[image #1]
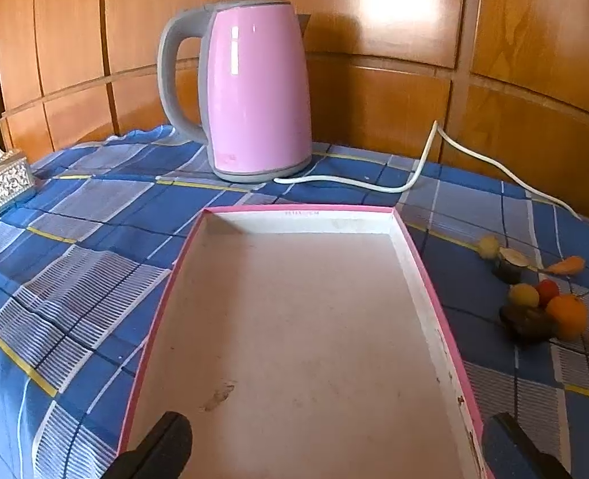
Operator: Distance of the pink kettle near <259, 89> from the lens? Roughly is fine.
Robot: 16 inches
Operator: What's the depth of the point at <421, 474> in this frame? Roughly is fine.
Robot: 6 inches
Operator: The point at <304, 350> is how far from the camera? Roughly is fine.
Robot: 9 inches
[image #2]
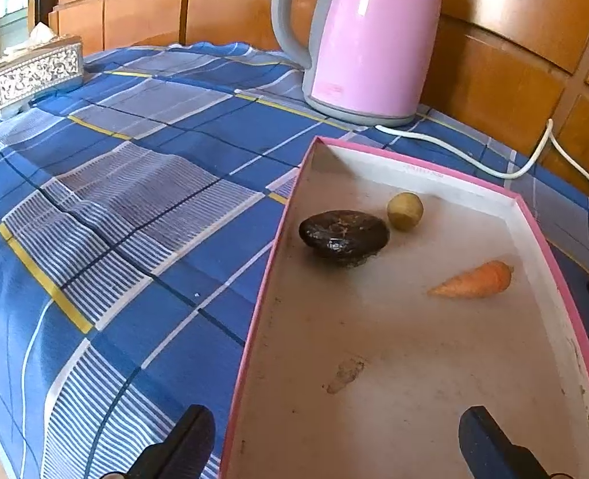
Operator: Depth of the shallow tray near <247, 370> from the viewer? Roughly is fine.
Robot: 5 inches
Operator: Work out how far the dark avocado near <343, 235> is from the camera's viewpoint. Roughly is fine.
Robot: 7 inches
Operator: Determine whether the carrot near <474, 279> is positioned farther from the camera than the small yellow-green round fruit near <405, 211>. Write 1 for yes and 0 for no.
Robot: 0
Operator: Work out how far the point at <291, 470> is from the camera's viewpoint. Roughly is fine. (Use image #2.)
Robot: 5 inches
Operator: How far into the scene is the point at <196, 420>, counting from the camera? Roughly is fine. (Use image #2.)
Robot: 4 inches
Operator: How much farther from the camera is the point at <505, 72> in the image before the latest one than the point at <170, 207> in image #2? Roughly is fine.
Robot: 7 inches
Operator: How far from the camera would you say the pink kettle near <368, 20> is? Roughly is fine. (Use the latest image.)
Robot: 13 inches
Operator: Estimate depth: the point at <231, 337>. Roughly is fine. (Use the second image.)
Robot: 7 inches
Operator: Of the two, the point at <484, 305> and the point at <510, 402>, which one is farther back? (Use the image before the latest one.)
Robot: the point at <484, 305>
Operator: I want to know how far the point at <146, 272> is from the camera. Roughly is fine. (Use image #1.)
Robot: 13 inches
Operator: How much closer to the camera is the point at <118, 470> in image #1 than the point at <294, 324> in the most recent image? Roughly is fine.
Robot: 4 inches
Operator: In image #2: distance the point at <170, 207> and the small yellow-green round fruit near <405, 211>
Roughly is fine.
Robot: 6 inches
